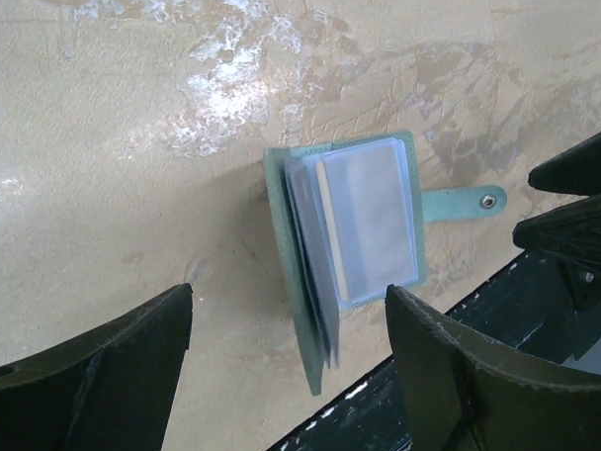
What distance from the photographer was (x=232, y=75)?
20.2 cm

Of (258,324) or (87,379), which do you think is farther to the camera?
(258,324)

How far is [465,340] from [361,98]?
0.578ft

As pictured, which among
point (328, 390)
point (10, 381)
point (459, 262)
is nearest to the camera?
point (10, 381)

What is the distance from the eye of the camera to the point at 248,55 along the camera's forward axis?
0.668 feet

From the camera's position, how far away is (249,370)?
0.733ft

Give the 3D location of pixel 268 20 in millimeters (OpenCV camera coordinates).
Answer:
(-17, -109, 205)

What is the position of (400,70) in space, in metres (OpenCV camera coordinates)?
(0.063, -0.097, 0.240)

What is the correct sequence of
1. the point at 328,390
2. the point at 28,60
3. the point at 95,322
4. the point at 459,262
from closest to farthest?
1. the point at 28,60
2. the point at 95,322
3. the point at 328,390
4. the point at 459,262

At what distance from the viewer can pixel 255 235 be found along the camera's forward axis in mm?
216

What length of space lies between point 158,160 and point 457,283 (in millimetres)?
218

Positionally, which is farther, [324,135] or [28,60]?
[324,135]

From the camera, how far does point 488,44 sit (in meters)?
0.27

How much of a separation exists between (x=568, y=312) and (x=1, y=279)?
1.308ft

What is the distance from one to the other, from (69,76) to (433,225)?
22.6cm

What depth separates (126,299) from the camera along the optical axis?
19.4cm

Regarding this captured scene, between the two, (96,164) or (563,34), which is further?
(563,34)

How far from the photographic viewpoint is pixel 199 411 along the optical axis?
215mm

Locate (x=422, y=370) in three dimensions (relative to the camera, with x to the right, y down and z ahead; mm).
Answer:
(32, 38, 101)

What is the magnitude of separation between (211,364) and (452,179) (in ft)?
0.65

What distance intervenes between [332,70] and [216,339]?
0.17m

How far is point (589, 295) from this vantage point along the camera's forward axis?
32.7 cm

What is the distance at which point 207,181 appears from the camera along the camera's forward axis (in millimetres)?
202
